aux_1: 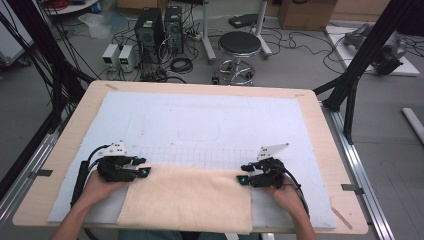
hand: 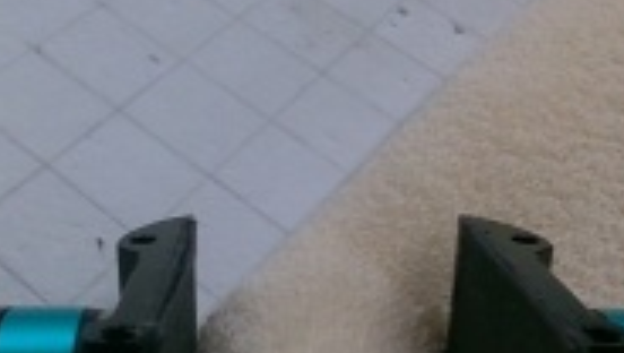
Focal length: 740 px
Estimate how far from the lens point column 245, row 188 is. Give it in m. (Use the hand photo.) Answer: Point column 245, row 188 sits about 0.141 metres away.
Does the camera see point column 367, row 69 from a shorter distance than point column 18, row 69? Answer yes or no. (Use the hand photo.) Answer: No
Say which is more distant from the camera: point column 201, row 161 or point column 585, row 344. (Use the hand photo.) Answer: Point column 201, row 161 is farther.
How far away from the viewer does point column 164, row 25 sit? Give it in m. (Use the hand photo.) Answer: Looks like 0.163 metres.
